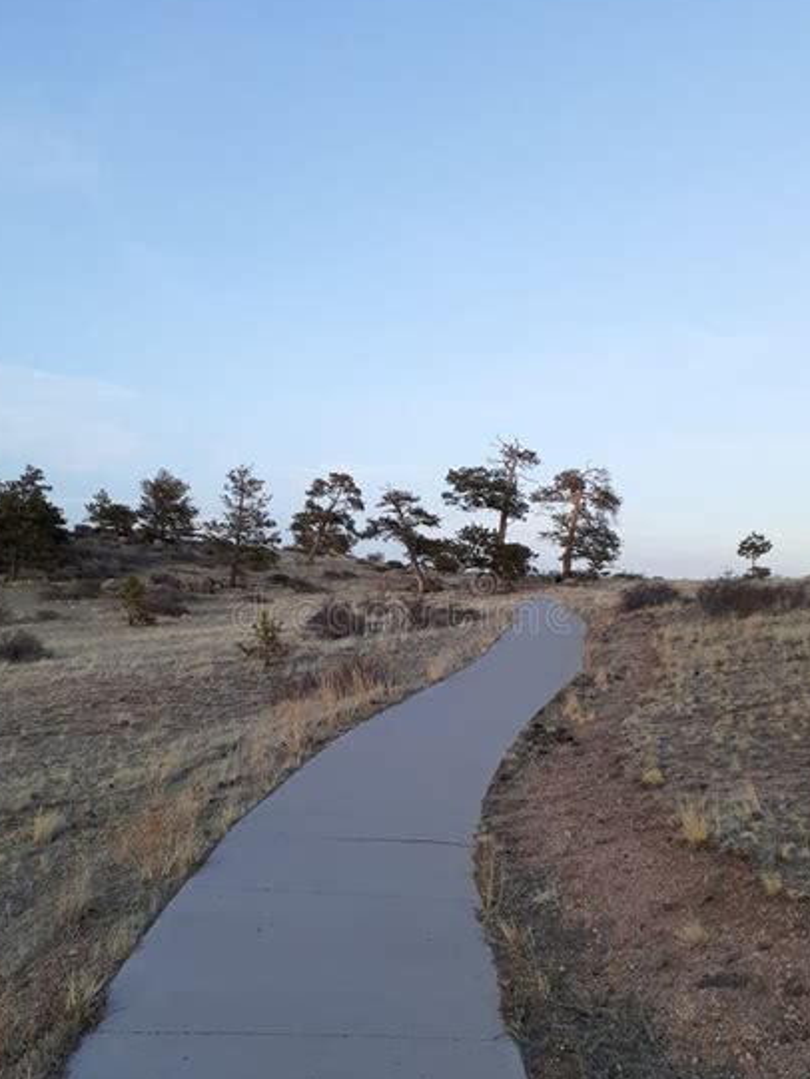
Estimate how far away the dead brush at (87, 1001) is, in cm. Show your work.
Opposite edges: (84, 969), (84, 1025)
Actual span across the view ≈ 27.8 cm
Span in the image = 1025 - 969 = 56 px
Focal length ≈ 870 px
Distance from the camera = focal length * actual span / span in the image = 870 * 27.8 / 56 = 431.9 cm
